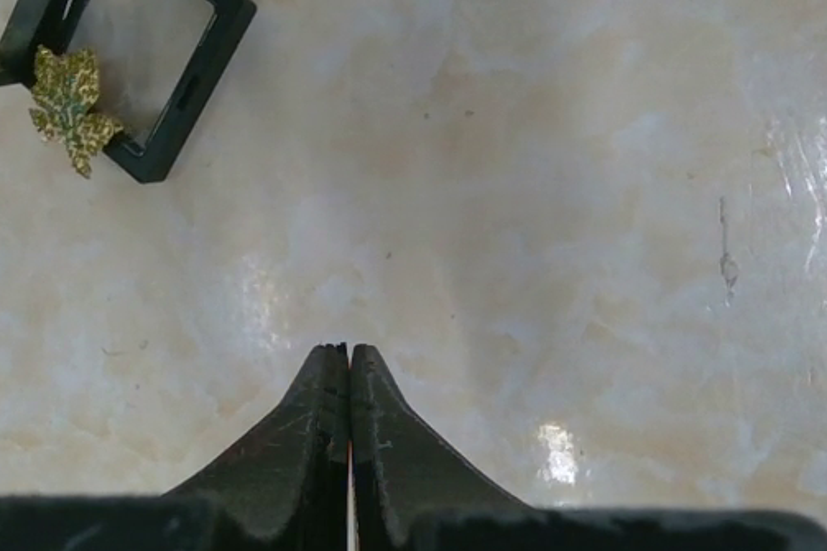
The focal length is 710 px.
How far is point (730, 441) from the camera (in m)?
0.185
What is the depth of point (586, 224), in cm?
19.5
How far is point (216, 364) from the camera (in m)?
0.243
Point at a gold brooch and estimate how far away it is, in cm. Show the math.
Location: (68, 124)
Endpoints: (50, 50), (90, 161)
Size in pixels = sqrt((90 - 50)**2 + (161 - 50)**2) = 118 px
Real size ~ 4.1 cm
Depth = focal length * real size / size in pixels = 710 * 4.1 / 118 = 24.7 cm
